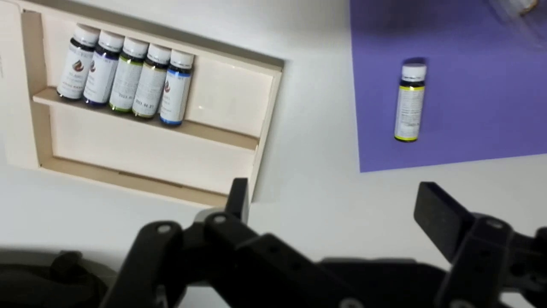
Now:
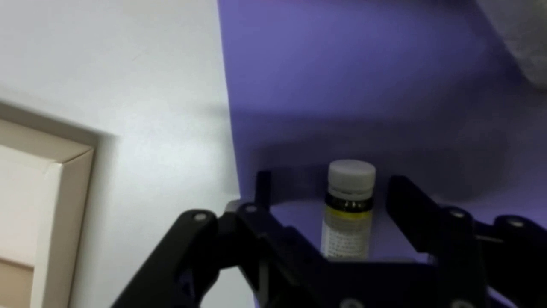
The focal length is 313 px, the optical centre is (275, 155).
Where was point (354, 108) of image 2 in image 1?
[414, 36]
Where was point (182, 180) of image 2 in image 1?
[324, 81]
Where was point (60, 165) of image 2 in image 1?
[279, 73]
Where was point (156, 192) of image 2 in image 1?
[310, 89]
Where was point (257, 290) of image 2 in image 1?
on the gripper
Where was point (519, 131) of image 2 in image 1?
[502, 41]
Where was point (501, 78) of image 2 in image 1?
[492, 13]
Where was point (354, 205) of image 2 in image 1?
[415, 84]
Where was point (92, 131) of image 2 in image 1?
[279, 58]
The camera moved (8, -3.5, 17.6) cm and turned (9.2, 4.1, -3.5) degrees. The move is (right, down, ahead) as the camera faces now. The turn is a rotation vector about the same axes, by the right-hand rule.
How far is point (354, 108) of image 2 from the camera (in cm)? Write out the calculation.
Match in image 1: (414, 36)
Lens distortion: small
With the camera's turn undone = (414, 36) rotated by (-9.2, -4.1, 3.5) degrees = (388, 100)
Shift in x = 388 - 354 = 34 px
Pixels from centre = 388 - 275 = 113 px
Depth = (focal length × move right - pixels from centre × move ahead) / shift = (313 × 8 - 113 × 17.6) / 34 = (2504 - 1988.8) / 34 = 515.2 / 34 = 15.2 cm
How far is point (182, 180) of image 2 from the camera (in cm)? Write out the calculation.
Match in image 1: (324, 81)
Lens distortion: small
With the camera's turn undone = (324, 81) rotated by (-9.2, -4.1, 3.5) degrees = (303, 135)
Shift in x = 303 - 182 = 121 px
Pixels from centre = 303 - 275 = 28 px
Depth = (focal length × move right - pixels from centre × move ahead) / shift = (313 × 8 - 28 × 17.6) / 121 = (2504 - 492.8) / 121 = 2011.2 / 121 = 16.6 cm
